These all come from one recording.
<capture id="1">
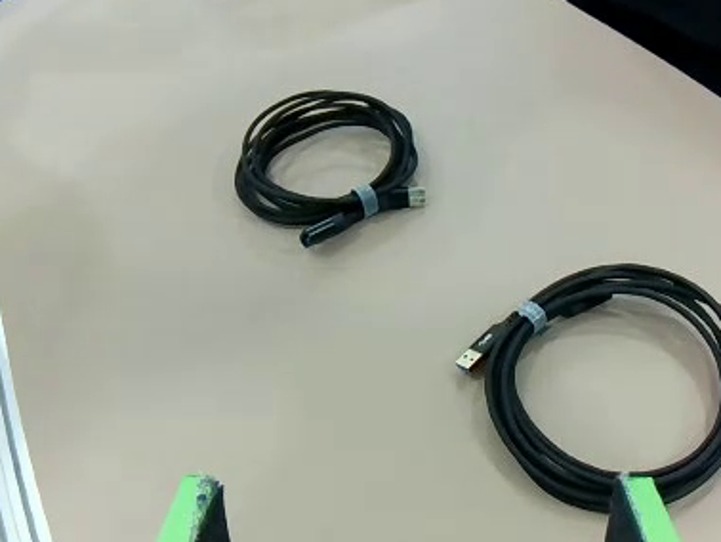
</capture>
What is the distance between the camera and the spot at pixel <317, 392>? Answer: roughly 390mm
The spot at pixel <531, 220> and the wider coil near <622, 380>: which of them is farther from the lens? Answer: the spot at pixel <531, 220>
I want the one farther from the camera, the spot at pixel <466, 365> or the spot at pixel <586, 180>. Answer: the spot at pixel <586, 180>
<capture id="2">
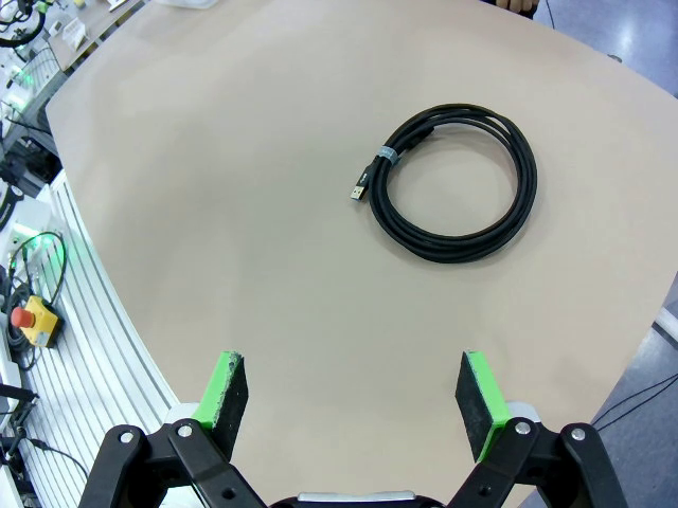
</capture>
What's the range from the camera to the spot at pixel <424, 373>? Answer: roughly 281mm
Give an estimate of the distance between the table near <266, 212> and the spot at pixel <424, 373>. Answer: roughly 216mm
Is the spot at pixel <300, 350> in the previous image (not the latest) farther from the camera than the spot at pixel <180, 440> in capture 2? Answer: yes
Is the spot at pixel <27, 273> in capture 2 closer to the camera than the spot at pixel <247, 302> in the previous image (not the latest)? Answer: no
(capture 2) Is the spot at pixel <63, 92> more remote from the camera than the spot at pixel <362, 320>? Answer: yes
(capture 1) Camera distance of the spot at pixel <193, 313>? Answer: roughly 442mm
